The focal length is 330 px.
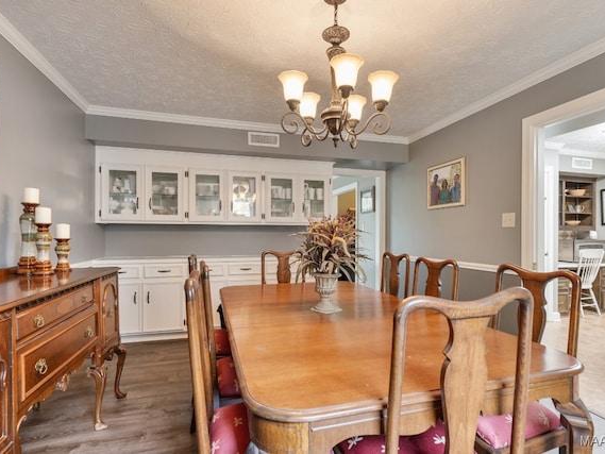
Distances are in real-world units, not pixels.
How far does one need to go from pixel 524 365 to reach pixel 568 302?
4988 mm

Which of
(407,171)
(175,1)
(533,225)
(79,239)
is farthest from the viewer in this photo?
(407,171)

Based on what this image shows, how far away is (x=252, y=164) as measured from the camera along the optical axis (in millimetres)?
3757

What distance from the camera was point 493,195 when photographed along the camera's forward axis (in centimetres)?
288

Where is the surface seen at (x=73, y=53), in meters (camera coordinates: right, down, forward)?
(-1.54, -1.17, 2.24)

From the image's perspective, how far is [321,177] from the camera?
13.0 ft

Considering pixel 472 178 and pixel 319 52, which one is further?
pixel 472 178

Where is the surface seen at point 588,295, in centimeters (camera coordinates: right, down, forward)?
(432, 103, 487)

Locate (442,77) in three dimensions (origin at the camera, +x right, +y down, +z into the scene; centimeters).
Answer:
(108, -115, 250)

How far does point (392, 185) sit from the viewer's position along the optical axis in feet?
14.8

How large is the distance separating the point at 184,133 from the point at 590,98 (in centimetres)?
337

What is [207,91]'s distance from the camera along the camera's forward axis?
280cm

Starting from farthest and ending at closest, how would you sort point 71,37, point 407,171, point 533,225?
point 407,171, point 533,225, point 71,37

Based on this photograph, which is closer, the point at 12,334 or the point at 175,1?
the point at 12,334

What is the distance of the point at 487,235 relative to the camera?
2950mm

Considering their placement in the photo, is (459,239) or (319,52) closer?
(319,52)

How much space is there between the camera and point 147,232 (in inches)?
146

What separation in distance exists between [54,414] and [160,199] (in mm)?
2042

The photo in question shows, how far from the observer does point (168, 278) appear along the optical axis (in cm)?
352

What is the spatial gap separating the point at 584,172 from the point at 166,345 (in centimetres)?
634

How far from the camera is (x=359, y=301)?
1962mm

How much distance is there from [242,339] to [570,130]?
2.97m

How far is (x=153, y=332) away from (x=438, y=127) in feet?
12.3
